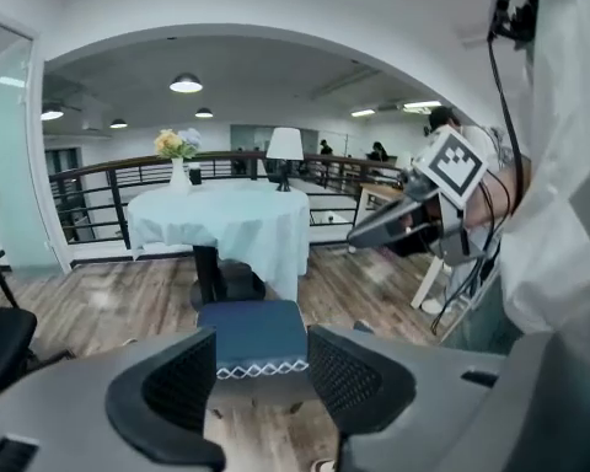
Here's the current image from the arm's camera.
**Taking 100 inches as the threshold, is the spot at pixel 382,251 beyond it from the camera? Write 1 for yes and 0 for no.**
0

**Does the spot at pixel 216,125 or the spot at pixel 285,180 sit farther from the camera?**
The spot at pixel 216,125.

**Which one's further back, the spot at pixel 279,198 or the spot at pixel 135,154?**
The spot at pixel 135,154.

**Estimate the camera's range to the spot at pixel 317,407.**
26.0 inches.

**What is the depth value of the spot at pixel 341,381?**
2.7 inches.

